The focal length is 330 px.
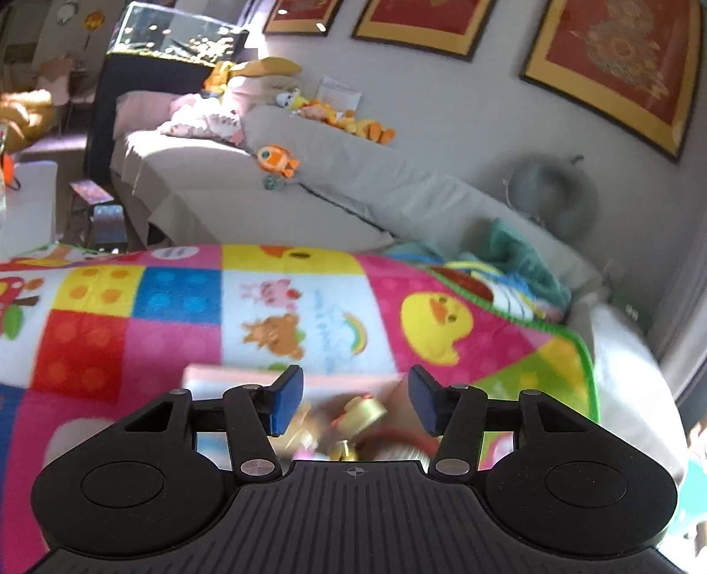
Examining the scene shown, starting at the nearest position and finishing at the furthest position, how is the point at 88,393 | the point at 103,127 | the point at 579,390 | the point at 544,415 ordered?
the point at 544,415
the point at 88,393
the point at 579,390
the point at 103,127

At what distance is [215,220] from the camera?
0.820 metres

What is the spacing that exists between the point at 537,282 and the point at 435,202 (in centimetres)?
45.2

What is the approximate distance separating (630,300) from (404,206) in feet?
2.720

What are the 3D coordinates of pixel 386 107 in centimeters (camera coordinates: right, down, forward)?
(14.4, -84.0, 134.1)

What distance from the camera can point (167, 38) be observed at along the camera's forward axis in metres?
1.425

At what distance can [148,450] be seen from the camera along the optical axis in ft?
0.190

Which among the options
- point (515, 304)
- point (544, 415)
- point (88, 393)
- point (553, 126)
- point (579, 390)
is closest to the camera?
point (544, 415)

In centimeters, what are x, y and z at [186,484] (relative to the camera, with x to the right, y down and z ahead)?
(-3.3, 3.8, 5.1)

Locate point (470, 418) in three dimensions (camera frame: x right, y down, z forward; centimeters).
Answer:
(3.1, 3.4, 8.0)

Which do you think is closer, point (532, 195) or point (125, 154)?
point (532, 195)

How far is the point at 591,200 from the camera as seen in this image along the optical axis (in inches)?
34.43

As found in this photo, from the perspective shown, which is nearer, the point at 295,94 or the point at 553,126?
the point at 553,126

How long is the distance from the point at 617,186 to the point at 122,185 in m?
2.115

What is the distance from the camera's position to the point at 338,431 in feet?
0.766

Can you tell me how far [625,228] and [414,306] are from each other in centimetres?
97.6

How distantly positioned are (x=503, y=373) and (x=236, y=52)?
2535 millimetres

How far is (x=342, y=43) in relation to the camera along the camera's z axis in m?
1.411

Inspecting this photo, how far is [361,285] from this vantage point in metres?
0.455

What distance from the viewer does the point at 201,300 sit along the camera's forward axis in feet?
1.098

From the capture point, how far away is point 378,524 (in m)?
0.045

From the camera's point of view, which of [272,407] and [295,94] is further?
[295,94]

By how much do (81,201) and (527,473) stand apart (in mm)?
1562
